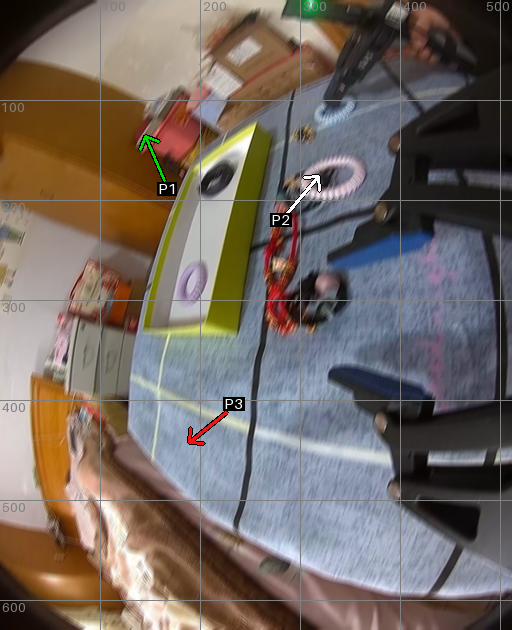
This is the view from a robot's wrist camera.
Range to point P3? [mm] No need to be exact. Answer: 210 mm
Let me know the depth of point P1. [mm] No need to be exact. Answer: 755 mm
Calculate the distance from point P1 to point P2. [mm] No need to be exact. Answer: 1095 mm
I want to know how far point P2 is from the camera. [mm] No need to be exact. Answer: 179 mm
